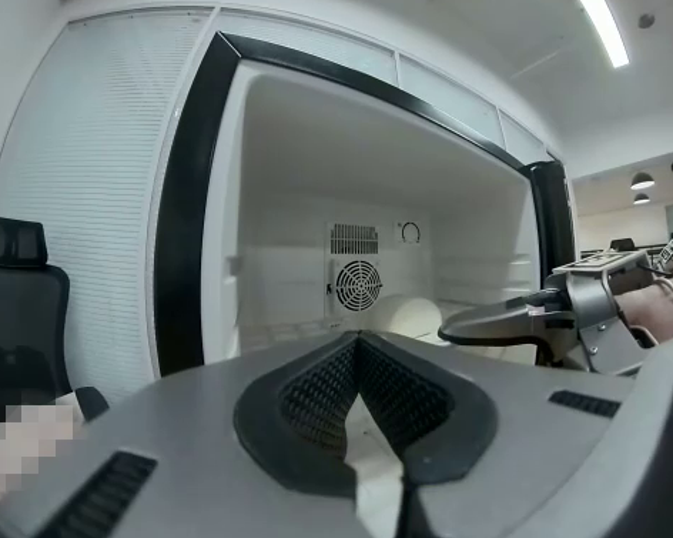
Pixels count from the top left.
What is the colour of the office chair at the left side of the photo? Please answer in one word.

Black

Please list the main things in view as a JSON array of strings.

["gripper in the foreground", "second gripper device", "open white-lined cabinet with a dark frame", "round fan grille", "rectangular vent", "rounded white object", "office chair", "window blinds", "ceiling light", "pendant lamps"]

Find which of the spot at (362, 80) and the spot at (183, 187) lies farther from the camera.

The spot at (362, 80)

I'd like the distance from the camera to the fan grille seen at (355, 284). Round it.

33 centimeters

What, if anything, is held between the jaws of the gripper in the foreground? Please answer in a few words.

A white strip-like object

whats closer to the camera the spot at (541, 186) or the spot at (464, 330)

The spot at (464, 330)

